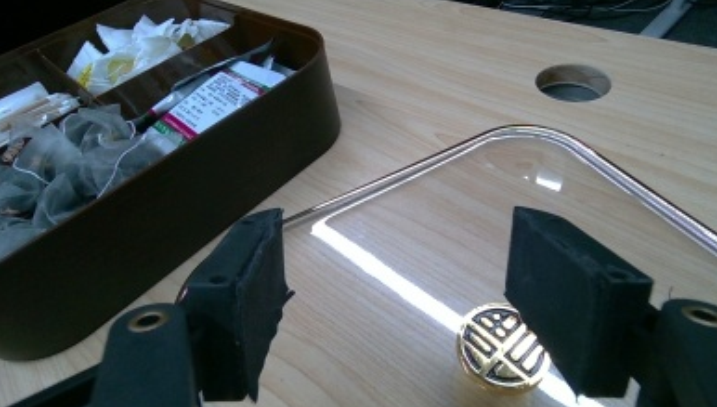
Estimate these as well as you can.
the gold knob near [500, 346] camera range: 145 millimeters
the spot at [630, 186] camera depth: 219 millimeters
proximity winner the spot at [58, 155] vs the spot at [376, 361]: the spot at [376, 361]
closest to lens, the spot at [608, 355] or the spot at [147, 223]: the spot at [608, 355]
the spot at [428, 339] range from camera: 181 millimeters
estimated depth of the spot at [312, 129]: 260 millimeters
